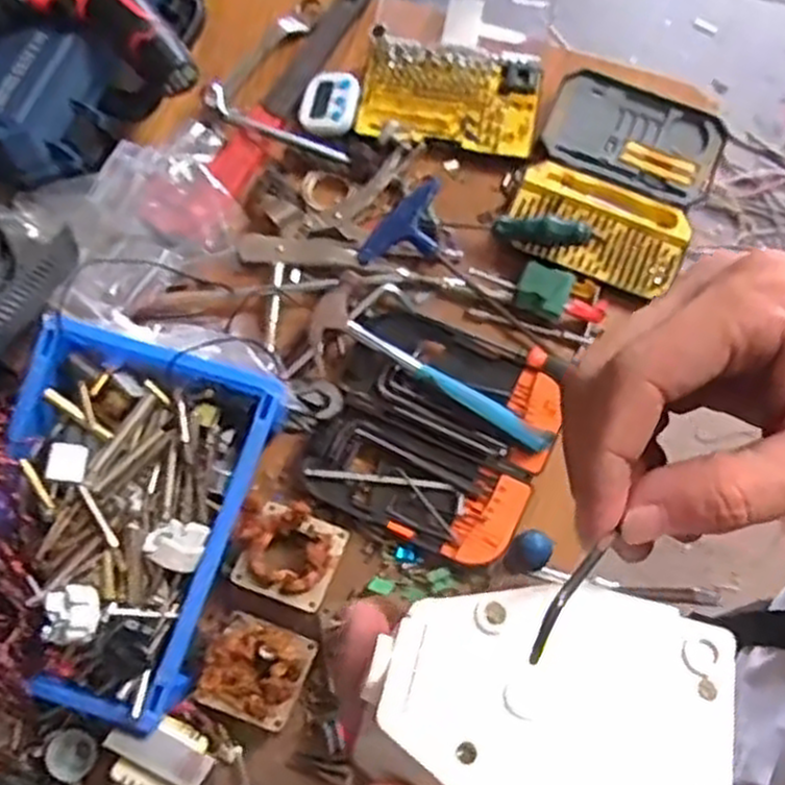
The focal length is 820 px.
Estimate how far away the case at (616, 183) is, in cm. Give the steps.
Endpoints: (654, 88), (580, 277)
Physical size ≈ 21.1 cm
Apparent size = √((654 - 580)² + (277 - 88)²) = 203 px
Distance from the camera = focal length × physical size / apparent size = 820 × 21.1 / 203 = 85.2 cm
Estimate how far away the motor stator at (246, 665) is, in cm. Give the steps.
Endpoints: (204, 648), (303, 687)
Physical size ≈ 9.5 cm
Apparent size = √((303 - 204)² + (687 - 648)²) = 106 px
Distance from the camera = focal length × physical size / apparent size = 820 × 9.5 / 106 = 73.5 cm
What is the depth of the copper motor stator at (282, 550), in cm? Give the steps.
Endpoints: (238, 529), (336, 570)
Physical size ≈ 9.6 cm
Apparent size = √((336 - 238)² + (570 - 529)²) = 106 px
Distance from the camera = focal length × physical size / apparent size = 820 × 9.6 / 106 = 74.3 cm
